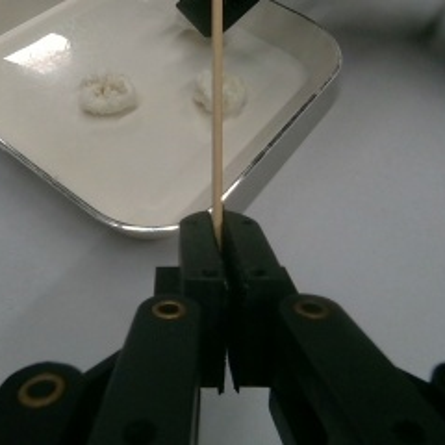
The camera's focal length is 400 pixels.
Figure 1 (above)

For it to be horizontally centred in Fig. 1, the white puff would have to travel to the right.
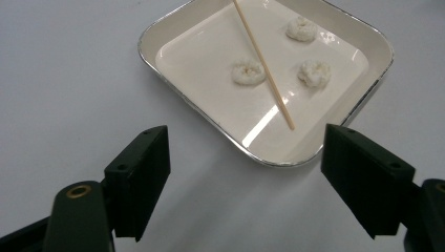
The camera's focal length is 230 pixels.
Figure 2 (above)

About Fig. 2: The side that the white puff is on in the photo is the right.
